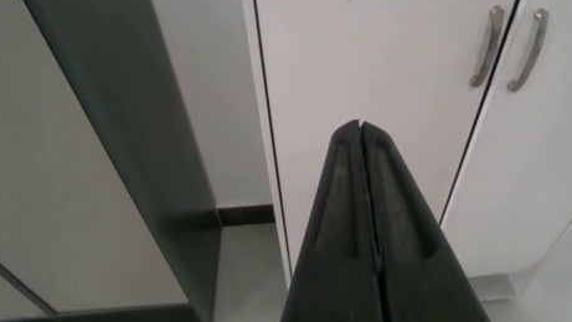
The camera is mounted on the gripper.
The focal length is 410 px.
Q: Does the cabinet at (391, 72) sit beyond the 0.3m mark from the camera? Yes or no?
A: Yes
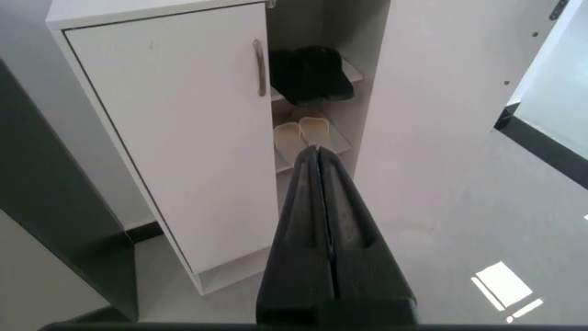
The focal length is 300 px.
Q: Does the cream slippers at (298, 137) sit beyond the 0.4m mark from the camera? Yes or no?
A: Yes
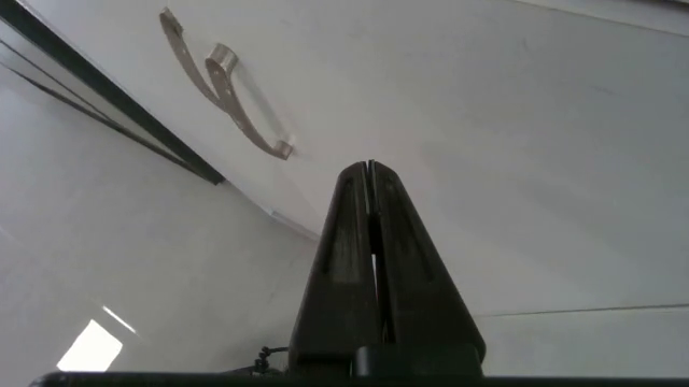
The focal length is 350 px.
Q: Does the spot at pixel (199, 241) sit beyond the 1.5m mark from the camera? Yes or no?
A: No
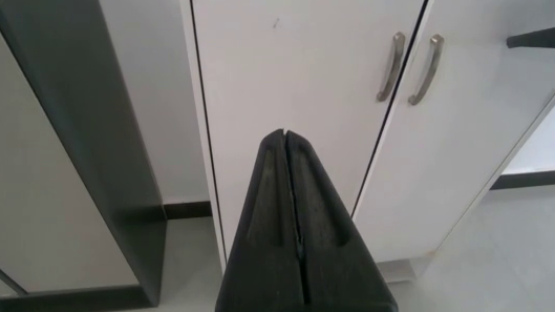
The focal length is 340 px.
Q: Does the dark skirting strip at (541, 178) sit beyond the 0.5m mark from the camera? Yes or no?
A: Yes
